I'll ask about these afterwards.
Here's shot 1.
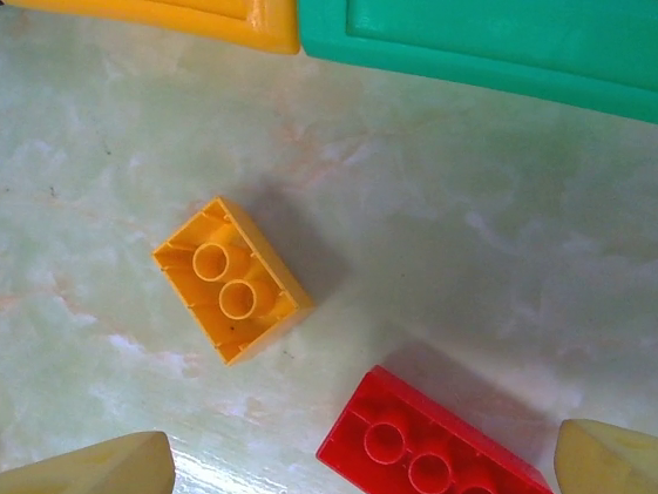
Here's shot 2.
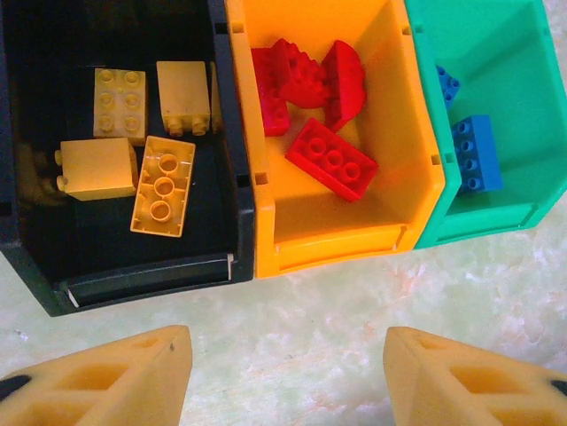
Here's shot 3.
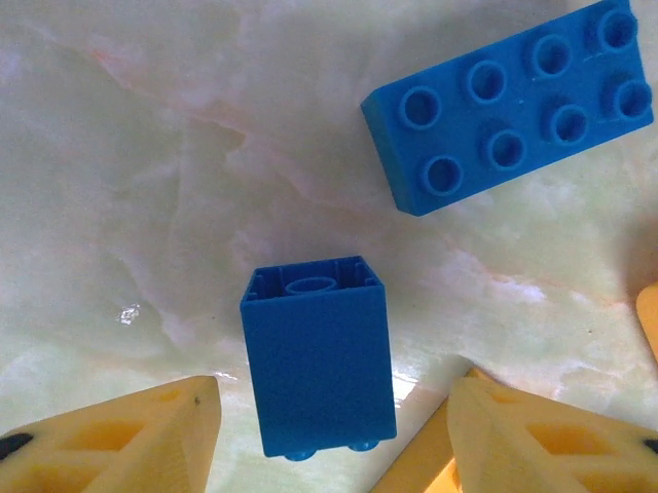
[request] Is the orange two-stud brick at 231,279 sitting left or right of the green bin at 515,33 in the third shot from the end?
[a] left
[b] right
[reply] a
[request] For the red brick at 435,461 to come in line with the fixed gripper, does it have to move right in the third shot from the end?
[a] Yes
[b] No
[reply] b
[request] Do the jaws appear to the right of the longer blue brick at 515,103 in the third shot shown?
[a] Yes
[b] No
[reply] b
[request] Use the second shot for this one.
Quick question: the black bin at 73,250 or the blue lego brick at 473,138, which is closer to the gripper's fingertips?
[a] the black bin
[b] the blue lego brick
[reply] a
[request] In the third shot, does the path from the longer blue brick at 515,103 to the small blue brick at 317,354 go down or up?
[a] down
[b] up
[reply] a
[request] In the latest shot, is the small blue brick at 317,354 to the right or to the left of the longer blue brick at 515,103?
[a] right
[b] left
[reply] b
